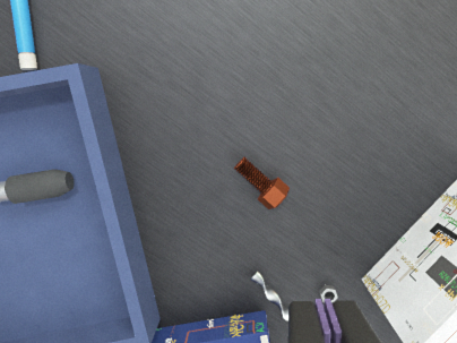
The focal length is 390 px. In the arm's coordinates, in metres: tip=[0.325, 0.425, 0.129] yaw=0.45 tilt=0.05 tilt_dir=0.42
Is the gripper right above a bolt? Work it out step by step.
Bolt: at (267, 186)
Where the gripper would land: (279, 200)
Offset right in the image ≈ -0.006 m
Offset up in the image ≈ 0.008 m
Image right, in the arm's axes = (cos(yaw), sin(yaw)) = (cos(0.45), sin(0.45)) = (0.900, 0.435)
Image up, in the arm's axes = (-sin(yaw), cos(yaw)) = (-0.435, 0.900)
Move = offset right · image right + offset up · image up = -0.006 · (0.900, 0.435) + 0.008 · (-0.435, 0.900) = (-0.009, 0.005) m
Target = tip + move = (0.325, 0.425) + (-0.009, 0.005) = (0.316, 0.430) m
Distance to move = √((-0.009)² + 0.005²) = 0.010 m
Lined up (within 0.02 m)? 0.010 < 0.02, so yes
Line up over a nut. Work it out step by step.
Nut: at (326, 290)
Where the gripper would land: (279, 200)
Offset right in the image ≈ 0.030 m
Offset up in the image ≈ -0.061 m
Image right, in the arm's axes = (cos(yaw), sin(yaw)) = (cos(0.45), sin(0.45)) = (0.900, 0.435)
Image up, in the arm's axes = (-sin(yaw), cos(yaw)) = (-0.435, 0.900)
Move = offset right · image right + offset up · image up = 0.030 · (0.900, 0.435) + (-0.061) · (-0.435, 0.900) = (0.054, -0.042) m
Target = tip + move = (0.325, 0.425) + (0.054, -0.042) = (0.379, 0.383) m
Distance to move = √(0.054² + (-0.042)²) = 0.068 m
Lined up already (within 0.02 m)? 0.068 ≥ 0.02, so no
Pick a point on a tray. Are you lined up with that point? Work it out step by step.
Tray: at (25, 254)
Where the gripper would land: (279, 200)
Offset right in the image ≈ -0.150 m
Offset up in the image ≈ -0.033 m
Image right, in the arm's axes = (cos(yaw), sin(yaw)) = (cos(0.45), sin(0.45)) = (0.900, 0.435)
Image up, in the arm's axes = (-sin(yaw), cos(yaw)) = (-0.435, 0.900)
Move = offset right · image right + offset up · image up = -0.150 · (0.900, 0.435) + (-0.033) · (-0.435, 0.900) = (-0.121, -0.095) m
Target = tip + move = (0.325, 0.425) + (-0.121, -0.095) = (0.204, 0.330) m
Distance to move = √((-0.121)² + (-0.095)²) = 0.154 m
Lined up (within 0.02 m)? 0.154 ≥ 0.02, so no
